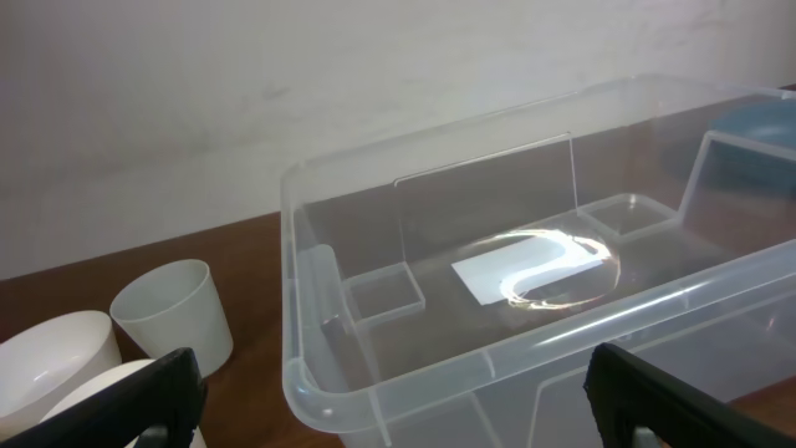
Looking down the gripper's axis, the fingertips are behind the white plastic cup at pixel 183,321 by 0.169m.
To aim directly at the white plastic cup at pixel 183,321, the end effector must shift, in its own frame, down.
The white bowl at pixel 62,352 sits 0.424m from the gripper's fingertips.
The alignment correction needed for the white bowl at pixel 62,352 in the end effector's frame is 0.312m left and 0.197m down.
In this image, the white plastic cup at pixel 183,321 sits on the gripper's left.
